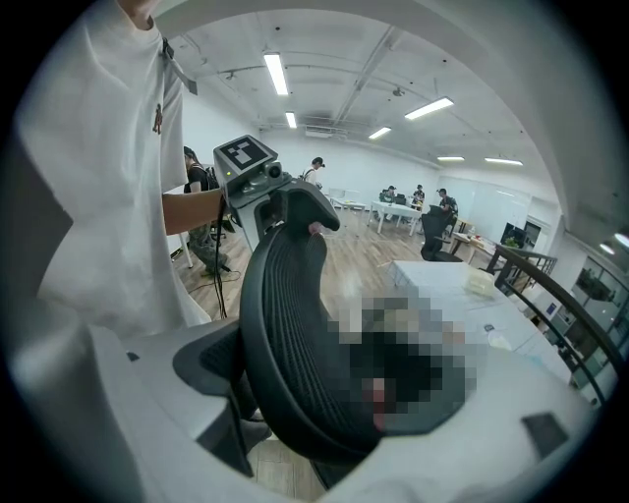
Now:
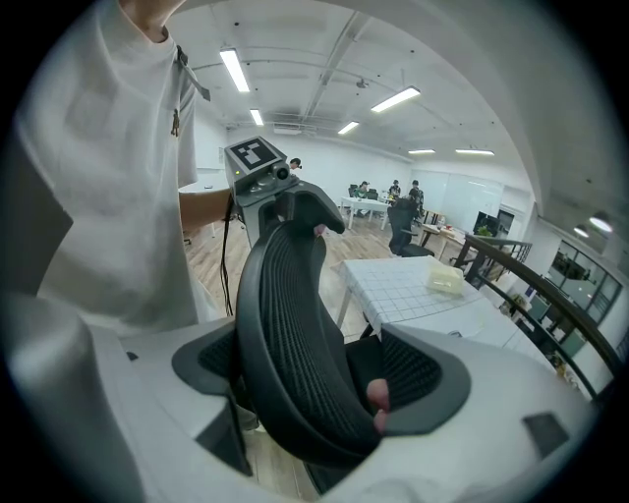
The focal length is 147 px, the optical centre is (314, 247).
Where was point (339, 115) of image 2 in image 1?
[370, 120]
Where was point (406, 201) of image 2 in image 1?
[438, 209]
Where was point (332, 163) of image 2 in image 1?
[362, 167]
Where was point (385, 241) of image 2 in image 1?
[414, 247]
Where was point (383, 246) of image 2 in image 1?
[412, 251]
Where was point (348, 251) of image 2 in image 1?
[379, 255]
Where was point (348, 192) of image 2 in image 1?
[379, 196]
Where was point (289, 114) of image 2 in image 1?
[321, 117]
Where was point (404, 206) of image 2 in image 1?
[436, 214]
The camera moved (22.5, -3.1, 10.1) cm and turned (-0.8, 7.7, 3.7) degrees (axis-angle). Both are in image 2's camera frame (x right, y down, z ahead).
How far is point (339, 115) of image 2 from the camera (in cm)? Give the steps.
Same point in image 1: (370, 120)
Lens distortion: too large to triangulate
Depth ≈ 395.4 cm
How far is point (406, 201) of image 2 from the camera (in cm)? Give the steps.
Same point in image 1: (438, 209)
Lens distortion: too large to triangulate
Depth ≈ 193.6 cm
